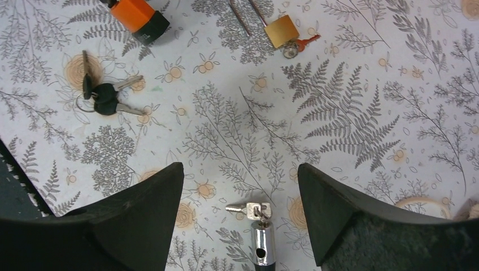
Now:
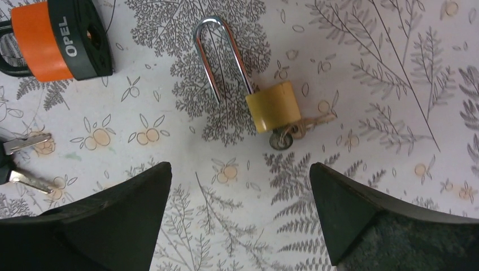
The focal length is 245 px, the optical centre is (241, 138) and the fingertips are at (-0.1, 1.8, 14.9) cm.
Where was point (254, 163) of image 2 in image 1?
[276, 74]
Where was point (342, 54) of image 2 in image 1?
out of view
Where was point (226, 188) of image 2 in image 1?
[261, 95]
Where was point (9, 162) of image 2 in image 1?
[115, 99]
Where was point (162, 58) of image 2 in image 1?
[211, 17]
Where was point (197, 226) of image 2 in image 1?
[245, 127]
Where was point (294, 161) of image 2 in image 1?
[301, 68]
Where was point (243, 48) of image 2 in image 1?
[257, 5]
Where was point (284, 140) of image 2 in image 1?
[292, 52]
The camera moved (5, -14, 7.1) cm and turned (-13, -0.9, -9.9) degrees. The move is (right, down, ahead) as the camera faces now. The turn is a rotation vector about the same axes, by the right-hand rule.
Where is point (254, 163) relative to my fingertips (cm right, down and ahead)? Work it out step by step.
Same point in image 1: (276, 74)
Lens distortion: small
Without the rotation = (276, 74) rotated by (13, 0.9, 9.9) degrees = (300, 18)
Shift in y = 18 - 163 = -145 px
Pixels from centre = 18 - 138 = -120 px
Depth = (focal length · move down - pixels from centre · move ahead) / shift = (245 · (-14) - (-120) · 7.1) / (-145) = (-3430 - (-852)) / (-145) = -2578 / (-145) = 17.8 cm
Right of the camera = (x - centre x) · depth / focal length = (254 - 241) · 17.8 / 245 = 0.9 cm
Down from the camera = (y - centre y) · depth / focal length = (163 - 138) · 17.8 / 245 = 1.8 cm
From the fingertips = (right, down, depth) - fingertips = (0.9, 1.8, 17.8) - (-0.1, 1.8, 14.9) = (1.0, 0.0, 2.9) cm
Between the fingers? no
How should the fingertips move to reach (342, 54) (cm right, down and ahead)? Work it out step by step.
Same point in image 1: out of view, so can't triangulate
Estimated depth ≈ 15.7 cm
Right of the camera = (x - centre x) · depth / focal length = (342 - 241) · 15.7 / 245 = 6.5 cm
Down from the camera = (y - centre y) · depth / focal length = (54 - 138) · 15.7 / 245 = -5.4 cm
From the fingertips = (right, down, depth) - fingertips = (6.5, -5.4, 15.7) - (-0.1, 1.8, 14.9) = (6.6, -7.2, 0.8) cm
Between the fingers? no
